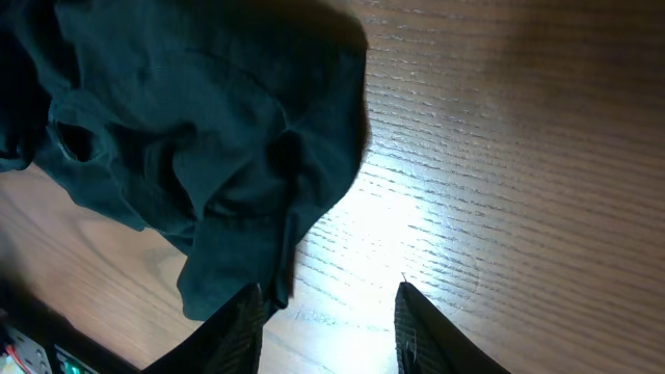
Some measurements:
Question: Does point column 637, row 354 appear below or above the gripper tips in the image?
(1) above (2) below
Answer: (2)

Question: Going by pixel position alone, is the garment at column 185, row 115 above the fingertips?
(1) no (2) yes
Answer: (2)

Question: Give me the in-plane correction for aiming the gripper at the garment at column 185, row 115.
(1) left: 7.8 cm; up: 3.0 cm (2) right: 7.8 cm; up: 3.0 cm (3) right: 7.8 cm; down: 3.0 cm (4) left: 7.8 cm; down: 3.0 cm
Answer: (1)

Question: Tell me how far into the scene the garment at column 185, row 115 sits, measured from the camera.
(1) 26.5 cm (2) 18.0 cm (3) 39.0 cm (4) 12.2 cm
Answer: (2)

